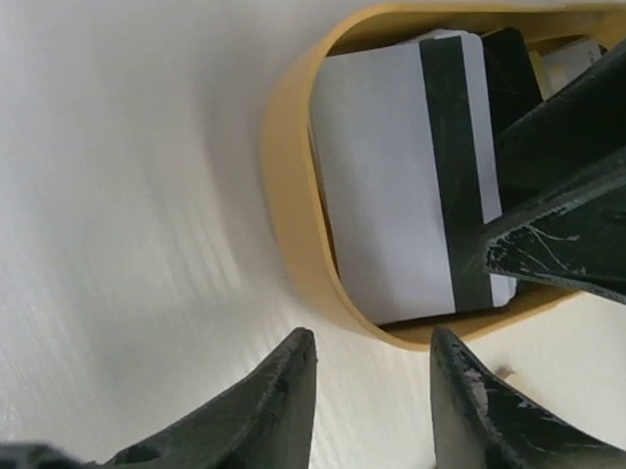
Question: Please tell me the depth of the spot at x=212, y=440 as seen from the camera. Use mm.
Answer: 80 mm.

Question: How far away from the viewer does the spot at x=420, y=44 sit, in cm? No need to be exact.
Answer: 17 cm.

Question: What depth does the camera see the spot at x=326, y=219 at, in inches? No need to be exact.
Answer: 7 in.

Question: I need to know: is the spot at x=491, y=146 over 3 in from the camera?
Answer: Yes.

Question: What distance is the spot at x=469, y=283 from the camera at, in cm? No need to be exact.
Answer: 18 cm.

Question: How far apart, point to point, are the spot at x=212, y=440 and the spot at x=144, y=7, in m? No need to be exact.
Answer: 0.14 m.

